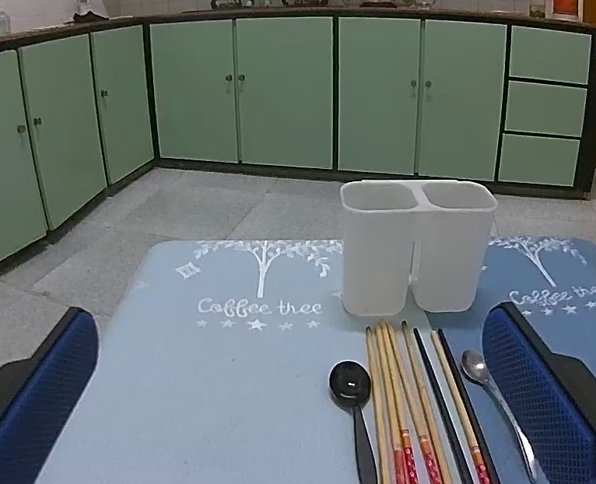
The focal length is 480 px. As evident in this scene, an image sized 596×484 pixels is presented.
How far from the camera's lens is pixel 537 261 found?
0.559m

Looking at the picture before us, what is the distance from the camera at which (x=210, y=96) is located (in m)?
2.148

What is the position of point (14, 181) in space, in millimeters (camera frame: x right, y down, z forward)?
(-971, -176, 1421)

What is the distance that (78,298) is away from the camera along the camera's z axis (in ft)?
4.485

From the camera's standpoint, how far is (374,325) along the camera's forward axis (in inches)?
18.72

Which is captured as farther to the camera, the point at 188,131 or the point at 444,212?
the point at 188,131

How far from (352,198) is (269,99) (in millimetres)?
1720

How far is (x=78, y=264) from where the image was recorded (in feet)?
5.050

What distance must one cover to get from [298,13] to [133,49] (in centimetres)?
79.9

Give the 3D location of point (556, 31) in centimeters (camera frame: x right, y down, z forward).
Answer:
(106.7, -81.6, 159.7)

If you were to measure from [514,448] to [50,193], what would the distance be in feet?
5.624

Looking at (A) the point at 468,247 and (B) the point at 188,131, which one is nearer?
(A) the point at 468,247

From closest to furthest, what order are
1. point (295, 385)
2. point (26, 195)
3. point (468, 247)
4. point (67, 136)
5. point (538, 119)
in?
point (295, 385) < point (468, 247) < point (26, 195) < point (67, 136) < point (538, 119)

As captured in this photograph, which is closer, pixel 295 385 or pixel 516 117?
pixel 295 385

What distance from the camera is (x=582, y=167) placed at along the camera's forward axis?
183.2 cm

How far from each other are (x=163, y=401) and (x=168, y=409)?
0.011m

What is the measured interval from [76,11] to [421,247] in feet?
8.298

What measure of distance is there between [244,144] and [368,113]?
24.09 inches

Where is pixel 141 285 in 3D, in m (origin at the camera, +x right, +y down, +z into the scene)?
(-0.180, 0.055, 0.535)

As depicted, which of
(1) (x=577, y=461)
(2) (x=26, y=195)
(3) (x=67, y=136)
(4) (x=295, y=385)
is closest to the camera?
(1) (x=577, y=461)

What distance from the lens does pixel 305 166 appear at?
7.191 ft

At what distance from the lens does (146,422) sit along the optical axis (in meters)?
0.360

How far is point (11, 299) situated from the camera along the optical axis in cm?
133.1
